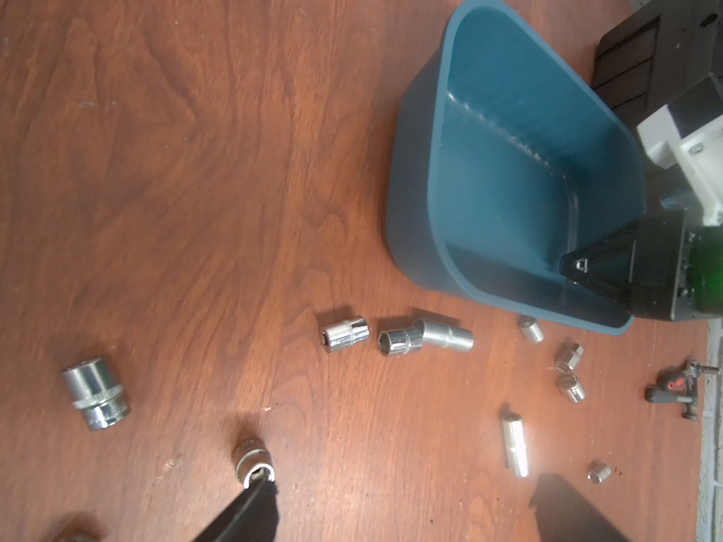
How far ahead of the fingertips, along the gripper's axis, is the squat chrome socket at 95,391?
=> Something like 3.9 centimetres.
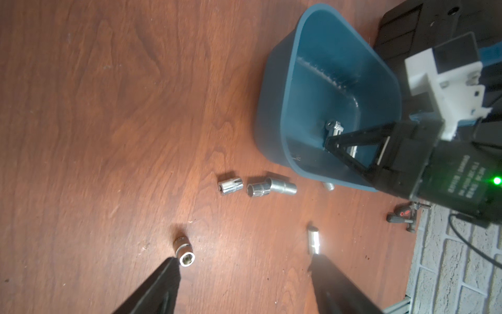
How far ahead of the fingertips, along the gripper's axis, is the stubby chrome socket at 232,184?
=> Something like 10.1 centimetres.
